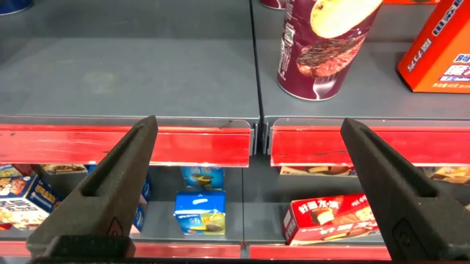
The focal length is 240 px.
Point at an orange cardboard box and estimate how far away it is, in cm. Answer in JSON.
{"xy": [435, 63], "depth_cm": 20.8}
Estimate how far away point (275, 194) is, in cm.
59.6
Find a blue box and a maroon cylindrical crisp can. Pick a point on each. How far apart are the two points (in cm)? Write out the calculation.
Blue box: pixel (200, 205), depth ≈ 44.8 cm
Maroon cylindrical crisp can: pixel (327, 24), depth ≈ 17.5 cm
Offset in the image plane ≈ 25.4 cm
Depth offset = 44.8 − 17.5 = 27.3 cm
Straight-line distance = √(offset in the image plane² + depth offset²) = √(25.4² + 27.3²) = 37.3 cm
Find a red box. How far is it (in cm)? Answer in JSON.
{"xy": [330, 218], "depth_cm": 45.6}
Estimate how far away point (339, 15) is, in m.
0.168
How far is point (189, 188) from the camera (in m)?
0.596
